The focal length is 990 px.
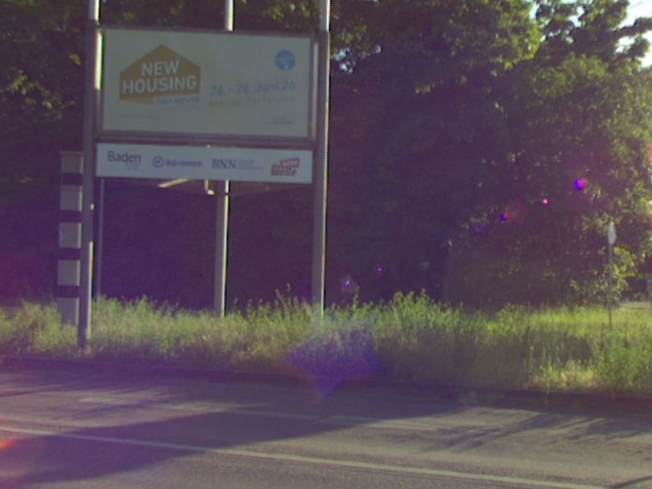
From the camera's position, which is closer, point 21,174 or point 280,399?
point 280,399

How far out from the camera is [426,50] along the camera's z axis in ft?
110

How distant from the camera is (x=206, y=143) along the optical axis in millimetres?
14248

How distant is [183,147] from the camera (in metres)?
14.7

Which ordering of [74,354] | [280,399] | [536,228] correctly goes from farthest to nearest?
[536,228] > [74,354] > [280,399]

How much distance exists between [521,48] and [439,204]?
5927 mm

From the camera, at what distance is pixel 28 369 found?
13.5m

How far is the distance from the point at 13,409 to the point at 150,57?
5803mm

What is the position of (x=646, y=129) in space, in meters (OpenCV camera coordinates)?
(11.69, -4.05, 35.23)

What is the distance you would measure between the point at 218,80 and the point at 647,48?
2931cm

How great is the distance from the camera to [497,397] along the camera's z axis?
10.2 meters

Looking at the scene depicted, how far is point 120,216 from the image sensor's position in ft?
110

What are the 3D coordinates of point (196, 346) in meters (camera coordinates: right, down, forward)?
(-1.65, 1.29, 13.05)

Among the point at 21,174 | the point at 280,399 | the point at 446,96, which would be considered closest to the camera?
the point at 280,399

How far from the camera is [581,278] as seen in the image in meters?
34.2

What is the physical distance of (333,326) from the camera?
501 inches

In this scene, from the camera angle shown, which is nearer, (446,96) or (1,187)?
(446,96)

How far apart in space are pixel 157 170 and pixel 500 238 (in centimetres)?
2012

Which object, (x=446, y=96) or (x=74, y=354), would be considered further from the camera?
(x=446, y=96)

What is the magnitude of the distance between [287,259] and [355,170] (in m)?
3.75

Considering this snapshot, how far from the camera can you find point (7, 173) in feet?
119

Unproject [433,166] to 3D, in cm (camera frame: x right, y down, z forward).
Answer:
(368, -254, 3315)

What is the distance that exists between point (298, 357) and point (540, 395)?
3005mm
